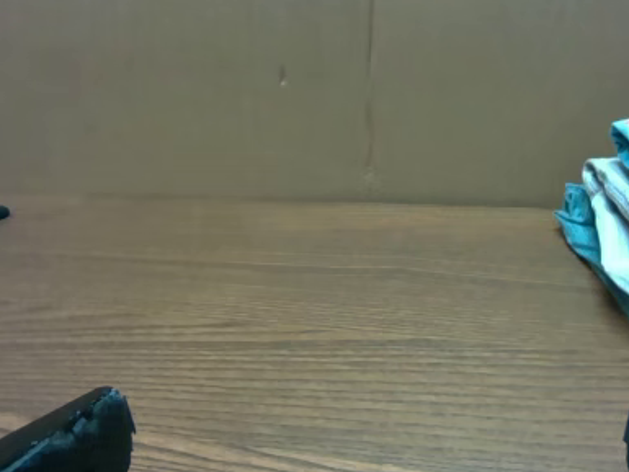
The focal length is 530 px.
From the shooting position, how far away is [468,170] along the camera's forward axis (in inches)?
23.67

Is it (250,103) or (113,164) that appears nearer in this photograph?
(250,103)

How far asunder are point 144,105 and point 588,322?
55.7 centimetres

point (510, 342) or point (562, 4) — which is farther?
point (562, 4)

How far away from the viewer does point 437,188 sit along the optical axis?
622 millimetres

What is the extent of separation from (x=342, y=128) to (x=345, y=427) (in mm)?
374

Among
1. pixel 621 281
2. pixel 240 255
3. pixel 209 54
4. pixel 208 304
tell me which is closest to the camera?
pixel 621 281

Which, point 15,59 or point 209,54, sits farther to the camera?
point 15,59

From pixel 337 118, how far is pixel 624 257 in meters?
0.347

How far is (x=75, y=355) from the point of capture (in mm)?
440

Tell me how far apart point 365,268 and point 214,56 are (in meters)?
0.307

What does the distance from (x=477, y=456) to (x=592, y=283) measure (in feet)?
0.747

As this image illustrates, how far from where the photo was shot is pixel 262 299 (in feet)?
1.590

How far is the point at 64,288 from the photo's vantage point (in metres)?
0.542

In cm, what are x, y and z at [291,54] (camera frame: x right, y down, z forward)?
(-2.4, -20.3, 59.4)

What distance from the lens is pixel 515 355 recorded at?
1.240 feet

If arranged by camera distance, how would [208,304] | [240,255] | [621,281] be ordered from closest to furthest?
[621,281]
[208,304]
[240,255]

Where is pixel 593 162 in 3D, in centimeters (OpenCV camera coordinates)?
(26.3, -6.9, 46.8)

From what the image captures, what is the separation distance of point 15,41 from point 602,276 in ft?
2.360

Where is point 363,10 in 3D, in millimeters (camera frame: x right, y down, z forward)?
(53, -238, 550)

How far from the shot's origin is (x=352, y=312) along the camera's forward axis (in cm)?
45.0

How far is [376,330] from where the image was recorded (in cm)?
42.5

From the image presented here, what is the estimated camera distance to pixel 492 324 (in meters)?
0.413
